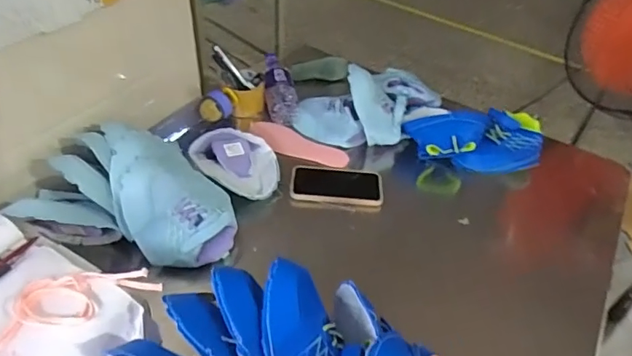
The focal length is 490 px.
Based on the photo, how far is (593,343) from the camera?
28.43 inches

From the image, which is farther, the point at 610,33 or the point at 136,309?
the point at 610,33

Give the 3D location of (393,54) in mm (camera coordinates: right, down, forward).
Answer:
(440, -695, 2758)

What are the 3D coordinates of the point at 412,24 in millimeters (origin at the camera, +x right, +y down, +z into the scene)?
(521, -826, 2623)

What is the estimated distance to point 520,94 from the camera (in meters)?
2.540

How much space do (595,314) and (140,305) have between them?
0.670 m

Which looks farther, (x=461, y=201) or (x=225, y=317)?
(x=461, y=201)

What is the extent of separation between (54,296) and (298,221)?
395 millimetres

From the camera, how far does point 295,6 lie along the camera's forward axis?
9.145ft

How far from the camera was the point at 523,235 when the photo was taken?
3.506ft

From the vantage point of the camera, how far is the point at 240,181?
0.839 meters

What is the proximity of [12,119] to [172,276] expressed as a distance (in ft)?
1.032

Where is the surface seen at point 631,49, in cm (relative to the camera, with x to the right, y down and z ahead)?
(63.4, -25.7, 95.9)

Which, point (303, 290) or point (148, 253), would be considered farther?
point (148, 253)

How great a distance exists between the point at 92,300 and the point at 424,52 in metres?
2.433

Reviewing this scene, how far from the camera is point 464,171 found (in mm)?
967

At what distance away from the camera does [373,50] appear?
2787 mm

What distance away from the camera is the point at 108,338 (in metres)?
0.551

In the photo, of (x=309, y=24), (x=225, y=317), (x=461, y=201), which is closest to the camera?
(x=225, y=317)

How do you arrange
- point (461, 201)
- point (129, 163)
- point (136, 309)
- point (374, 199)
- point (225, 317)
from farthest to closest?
point (461, 201)
point (374, 199)
point (129, 163)
point (136, 309)
point (225, 317)

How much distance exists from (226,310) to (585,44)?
3.210ft

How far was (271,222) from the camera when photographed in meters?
0.843

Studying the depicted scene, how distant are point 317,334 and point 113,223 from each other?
0.351 metres
